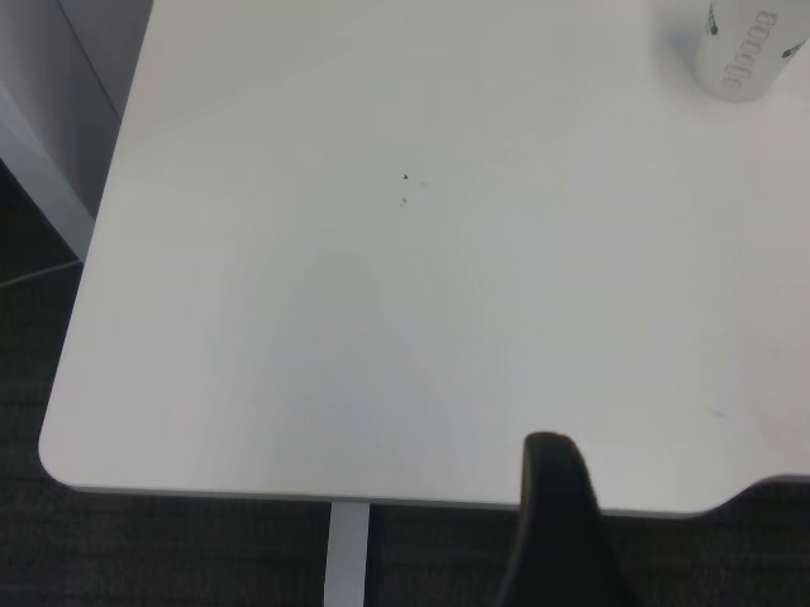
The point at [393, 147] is 0 in above the tabletop.
